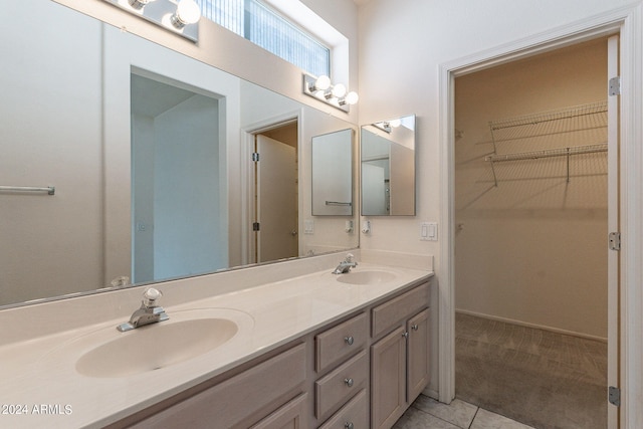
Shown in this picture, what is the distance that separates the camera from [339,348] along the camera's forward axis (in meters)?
1.10

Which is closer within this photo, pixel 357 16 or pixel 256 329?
pixel 256 329

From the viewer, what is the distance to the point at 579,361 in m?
2.25

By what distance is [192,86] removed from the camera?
131 centimetres

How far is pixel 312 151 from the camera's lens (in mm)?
1943

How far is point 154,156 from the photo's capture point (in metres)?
1.18

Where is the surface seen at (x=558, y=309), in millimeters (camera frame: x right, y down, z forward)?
(2238, 903, 2764)

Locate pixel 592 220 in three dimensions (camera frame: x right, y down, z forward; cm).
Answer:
(241, 5, 260)

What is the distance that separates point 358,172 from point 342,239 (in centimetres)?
54

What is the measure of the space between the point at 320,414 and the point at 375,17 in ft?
8.01

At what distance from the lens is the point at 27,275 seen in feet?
2.91

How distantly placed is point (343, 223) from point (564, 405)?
5.64 ft

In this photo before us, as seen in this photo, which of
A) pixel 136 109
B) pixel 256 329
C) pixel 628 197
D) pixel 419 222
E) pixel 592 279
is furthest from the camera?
pixel 592 279

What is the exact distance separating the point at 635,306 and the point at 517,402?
89 centimetres

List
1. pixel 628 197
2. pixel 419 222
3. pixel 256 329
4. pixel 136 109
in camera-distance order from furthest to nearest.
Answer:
pixel 419 222
pixel 628 197
pixel 136 109
pixel 256 329

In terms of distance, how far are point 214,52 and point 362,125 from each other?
3.84 ft

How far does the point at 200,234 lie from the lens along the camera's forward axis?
1338 mm

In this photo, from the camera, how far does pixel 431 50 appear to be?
1859 millimetres

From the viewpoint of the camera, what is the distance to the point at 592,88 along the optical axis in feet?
8.52

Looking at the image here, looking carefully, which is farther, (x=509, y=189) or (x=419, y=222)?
(x=509, y=189)

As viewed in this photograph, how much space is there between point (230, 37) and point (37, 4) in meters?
0.73

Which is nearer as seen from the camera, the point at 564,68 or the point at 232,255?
the point at 232,255

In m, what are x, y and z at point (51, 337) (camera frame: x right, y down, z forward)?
(-0.82, 0.37, 0.88)
